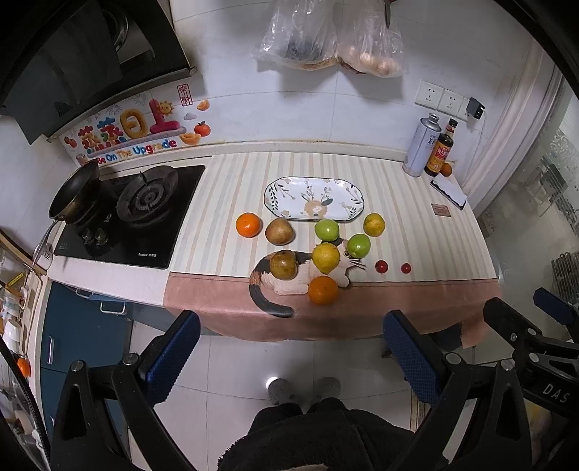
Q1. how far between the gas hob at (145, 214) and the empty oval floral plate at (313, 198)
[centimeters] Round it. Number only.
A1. 51

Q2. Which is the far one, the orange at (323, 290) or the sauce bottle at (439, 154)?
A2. sauce bottle

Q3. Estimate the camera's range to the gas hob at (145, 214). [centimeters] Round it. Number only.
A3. 56

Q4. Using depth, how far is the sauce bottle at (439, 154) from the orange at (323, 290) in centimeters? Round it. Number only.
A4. 64

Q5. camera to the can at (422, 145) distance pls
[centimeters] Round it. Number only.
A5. 58

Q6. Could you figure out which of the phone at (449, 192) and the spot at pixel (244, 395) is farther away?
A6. spot at pixel (244, 395)

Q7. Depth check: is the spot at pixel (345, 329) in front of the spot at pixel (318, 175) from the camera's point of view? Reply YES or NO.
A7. YES

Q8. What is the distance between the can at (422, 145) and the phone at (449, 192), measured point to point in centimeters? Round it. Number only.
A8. 21

